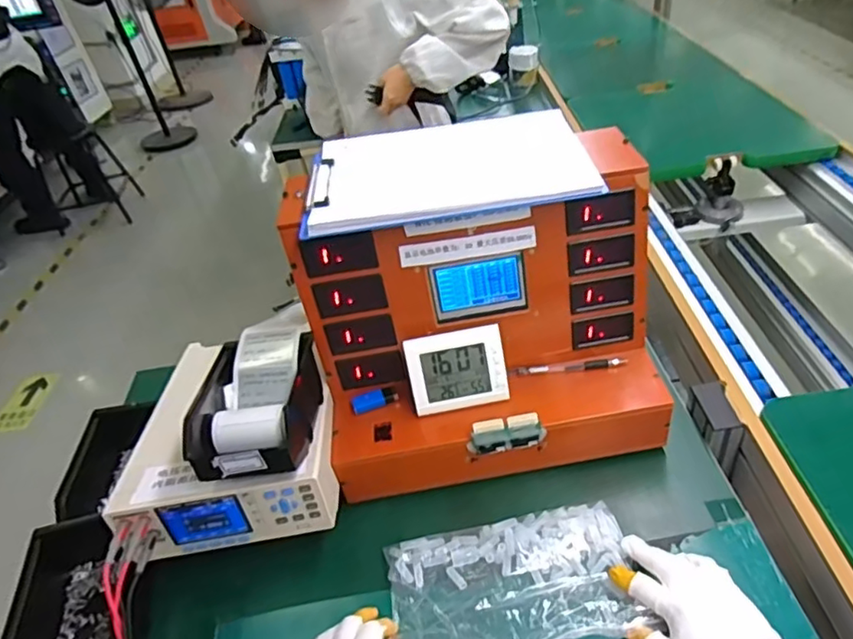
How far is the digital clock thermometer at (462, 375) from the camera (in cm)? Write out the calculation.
Edge pixels: (409, 381), (505, 362)
True span ≈ 11.5 cm
Apparent span = √((505 - 409)² + (381 - 362)²) = 98 px
Focal length ≈ 590 px
Distance from the camera = focal length × true span / apparent span = 590 × 11.5 / 98 = 69.2 cm
